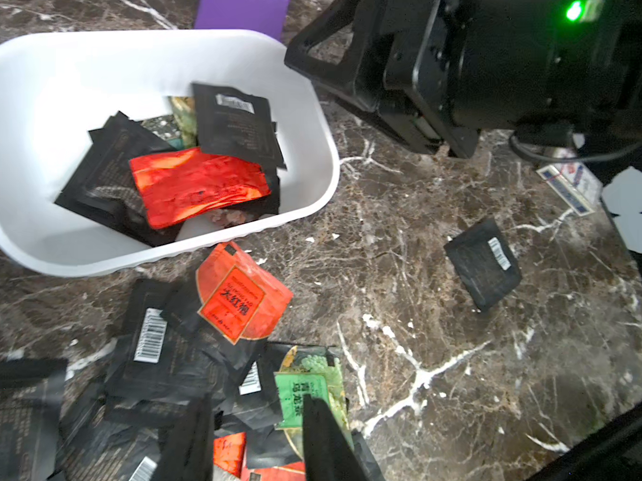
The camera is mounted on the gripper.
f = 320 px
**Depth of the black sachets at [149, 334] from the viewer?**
approx. 211 mm

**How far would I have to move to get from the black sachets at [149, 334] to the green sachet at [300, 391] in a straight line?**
approx. 124 mm

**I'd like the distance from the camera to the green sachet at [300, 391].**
approx. 257 mm

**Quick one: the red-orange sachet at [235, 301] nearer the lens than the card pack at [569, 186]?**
yes

